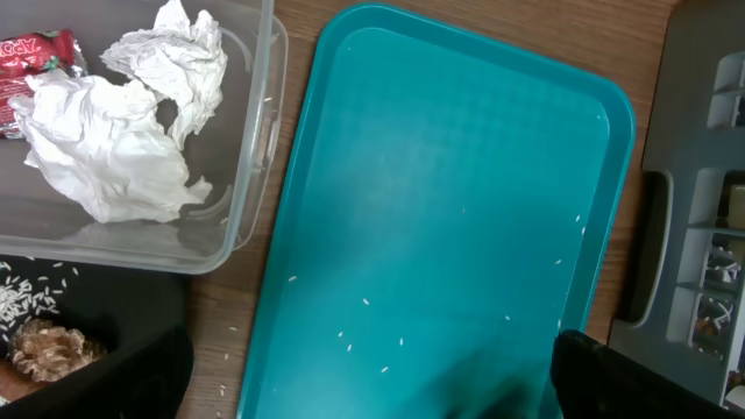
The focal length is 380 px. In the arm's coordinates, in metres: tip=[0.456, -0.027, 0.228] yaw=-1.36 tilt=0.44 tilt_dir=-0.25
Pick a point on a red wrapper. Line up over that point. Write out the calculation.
Red wrapper: pixel (35, 52)
Spot straight below the gripper: (316, 232)
Offset right in the picture ≈ -0.183 m
Offset up in the picture ≈ 0.124 m
Picture right, in the arm's axes = (cos(yaw), sin(yaw)) = (cos(-1.36), sin(-1.36)) = (0.209, -0.978)
Picture up, in the arm's axes = (-sin(yaw), cos(yaw)) = (0.978, 0.209)
Move = offset right * picture right + offset up * picture up = -0.183 * (0.209, -0.978) + 0.124 * (0.978, 0.209) = (0.083, 0.205) m
New position = tip + move = (0.456, -0.027) + (0.083, 0.205) = (0.539, 0.178) m
Length of the move = sqrt(0.083^2 + 0.205^2) = 0.221 m
Lined up before moving (within 0.02 m)? 0.221 >= 0.02, so no
